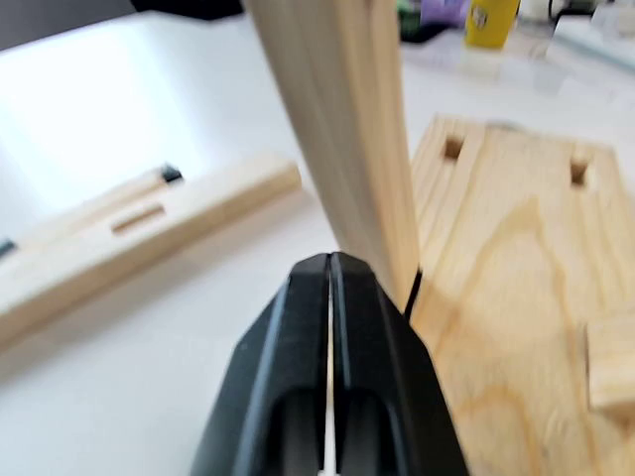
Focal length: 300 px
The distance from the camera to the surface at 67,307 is 6.4 inches.
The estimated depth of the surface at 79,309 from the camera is 6.5 inches.
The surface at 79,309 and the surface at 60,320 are 0.4 inches apart.
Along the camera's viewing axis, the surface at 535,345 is 4.7 inches out.
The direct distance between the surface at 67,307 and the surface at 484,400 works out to 8.0 inches.
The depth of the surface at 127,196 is 8.5 inches.
